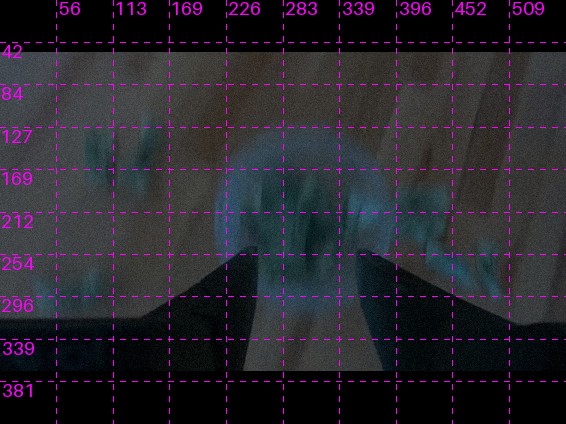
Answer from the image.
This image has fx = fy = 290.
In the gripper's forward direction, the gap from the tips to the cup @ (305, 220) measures 8 cm.
